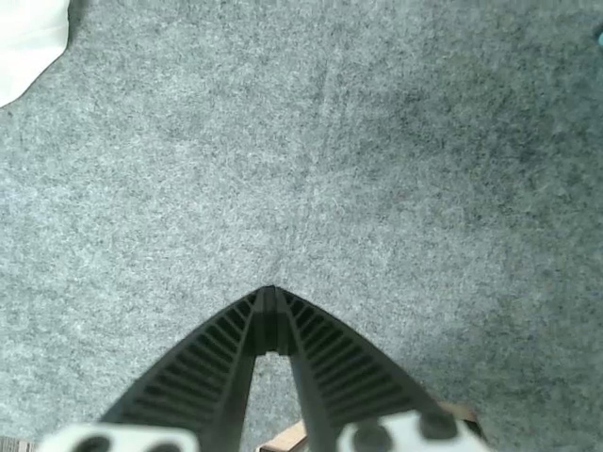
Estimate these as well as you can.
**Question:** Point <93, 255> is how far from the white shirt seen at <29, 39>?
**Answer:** 4.1in

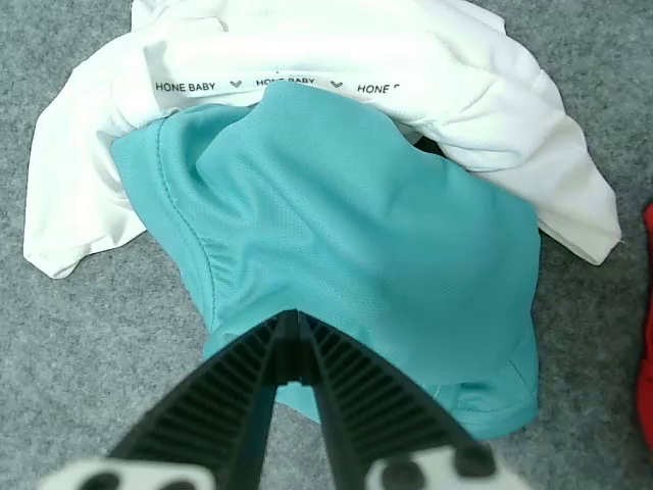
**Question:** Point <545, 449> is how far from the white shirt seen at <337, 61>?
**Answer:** 8.1in

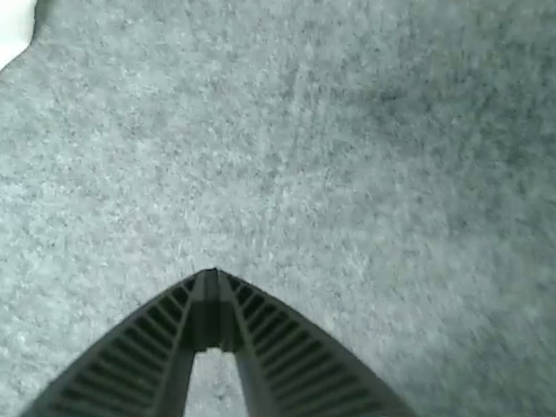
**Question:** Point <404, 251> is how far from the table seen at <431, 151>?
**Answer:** 1.8in

